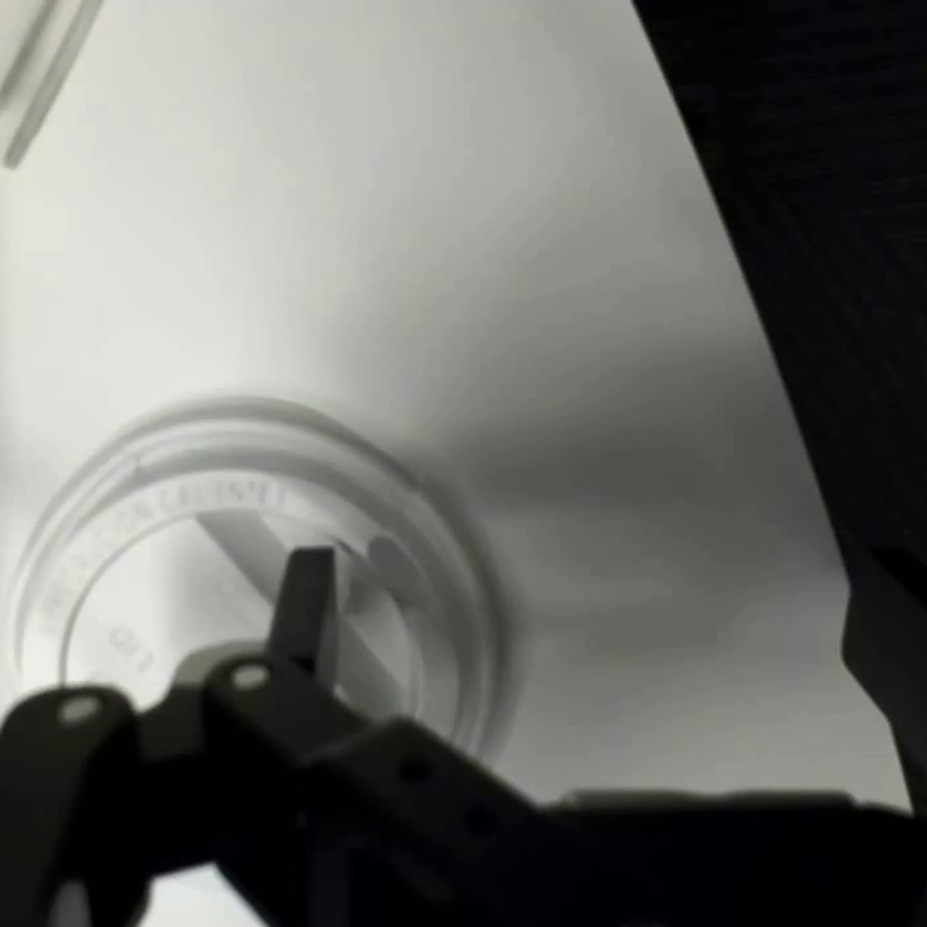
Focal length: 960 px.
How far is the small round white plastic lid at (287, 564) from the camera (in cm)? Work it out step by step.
True span ≈ 8.5 cm
Opposite edges: (37, 531), (492, 592)
Apparent span = √((492 − 37)² + (592 − 531)²) = 459 px
Depth = focal length × true span ÷ apparent span = 960 × 8.5 ÷ 459 = 17.8 cm
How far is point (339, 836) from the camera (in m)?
0.09
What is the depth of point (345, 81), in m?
0.17
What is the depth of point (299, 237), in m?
0.17
